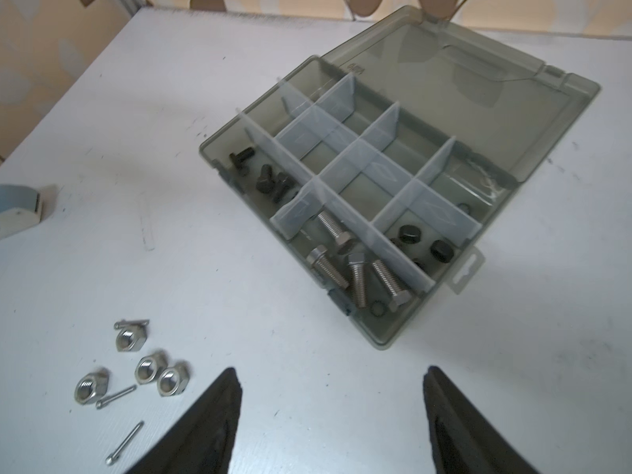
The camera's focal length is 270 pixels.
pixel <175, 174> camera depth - 38 centimeters.
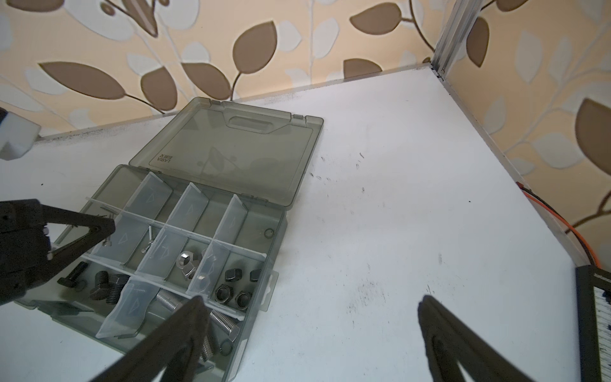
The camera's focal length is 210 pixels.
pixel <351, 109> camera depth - 45 centimeters.
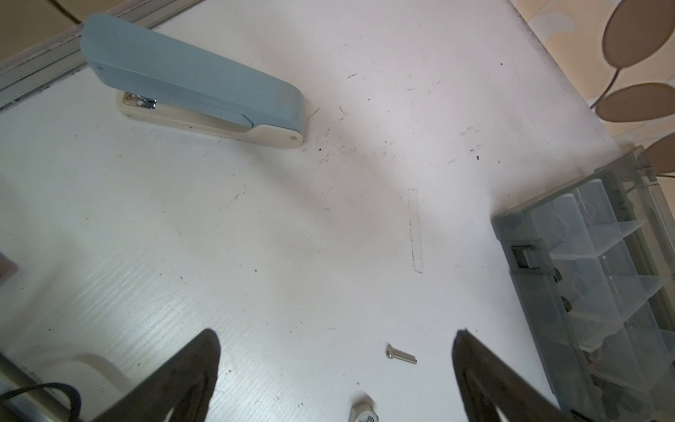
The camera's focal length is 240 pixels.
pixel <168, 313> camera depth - 19 centimeters.
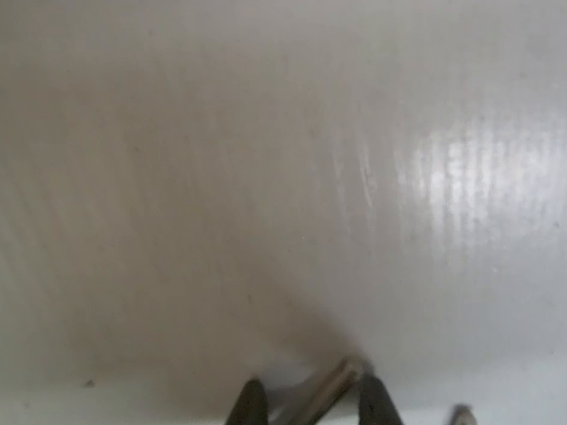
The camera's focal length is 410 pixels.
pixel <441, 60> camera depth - 6 centimeters.
